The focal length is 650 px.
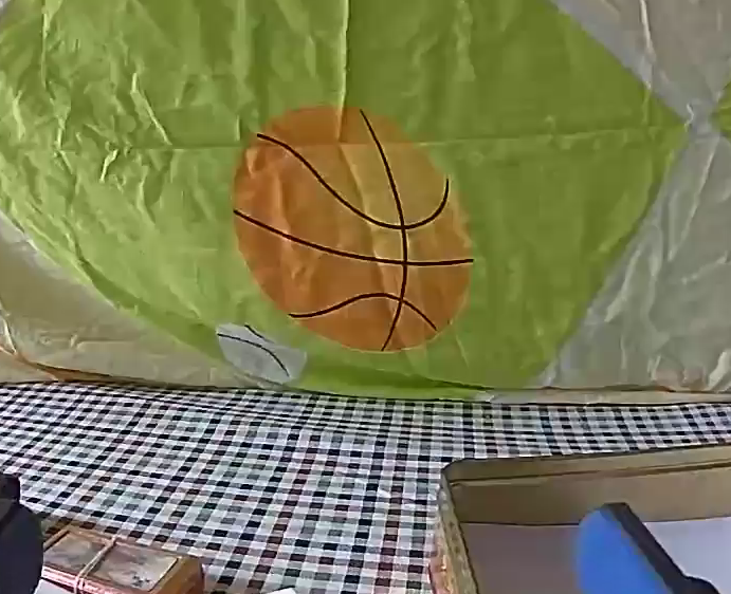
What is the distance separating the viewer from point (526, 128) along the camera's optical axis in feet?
1.317

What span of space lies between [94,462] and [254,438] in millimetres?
104

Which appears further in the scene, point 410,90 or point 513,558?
point 410,90

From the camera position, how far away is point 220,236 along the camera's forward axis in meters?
0.414

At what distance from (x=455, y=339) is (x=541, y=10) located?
22.8 cm

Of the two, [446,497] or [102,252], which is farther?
[102,252]

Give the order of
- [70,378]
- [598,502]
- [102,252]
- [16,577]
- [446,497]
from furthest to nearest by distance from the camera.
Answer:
1. [70,378]
2. [102,252]
3. [598,502]
4. [446,497]
5. [16,577]

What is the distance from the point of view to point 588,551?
10.5 cm

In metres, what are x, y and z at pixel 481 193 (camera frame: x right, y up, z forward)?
(0.075, 0.066, 0.411)

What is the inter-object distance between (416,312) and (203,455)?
16.5cm

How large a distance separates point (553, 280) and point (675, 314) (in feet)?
0.331

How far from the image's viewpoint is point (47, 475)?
13.59 inches

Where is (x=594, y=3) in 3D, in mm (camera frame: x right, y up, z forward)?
(155, 195, 384)

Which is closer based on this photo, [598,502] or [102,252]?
[598,502]

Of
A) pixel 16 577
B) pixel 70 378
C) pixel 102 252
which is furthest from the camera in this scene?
pixel 70 378

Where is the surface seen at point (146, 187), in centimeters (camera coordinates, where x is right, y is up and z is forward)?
(-14.2, 7.3, 40.6)

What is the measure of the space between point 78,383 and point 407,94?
1.073 ft

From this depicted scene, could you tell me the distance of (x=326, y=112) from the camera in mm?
396

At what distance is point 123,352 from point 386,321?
7.88 inches

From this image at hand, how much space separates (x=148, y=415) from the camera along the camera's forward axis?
427 millimetres

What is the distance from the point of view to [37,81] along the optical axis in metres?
0.385

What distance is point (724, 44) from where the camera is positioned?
389 millimetres

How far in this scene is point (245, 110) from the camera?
395mm
